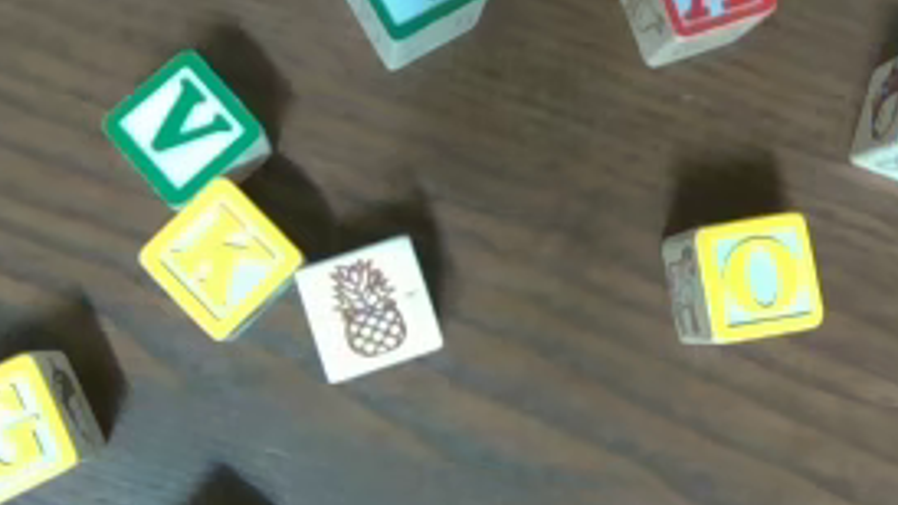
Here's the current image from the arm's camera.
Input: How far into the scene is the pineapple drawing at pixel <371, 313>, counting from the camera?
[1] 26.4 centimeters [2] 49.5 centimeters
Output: 1
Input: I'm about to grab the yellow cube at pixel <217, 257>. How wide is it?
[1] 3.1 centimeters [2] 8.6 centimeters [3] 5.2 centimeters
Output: 1
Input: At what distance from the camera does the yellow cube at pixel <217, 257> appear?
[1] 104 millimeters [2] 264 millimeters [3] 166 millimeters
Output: 2
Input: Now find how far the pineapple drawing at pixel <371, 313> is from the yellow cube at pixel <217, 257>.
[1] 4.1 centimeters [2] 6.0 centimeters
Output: 1
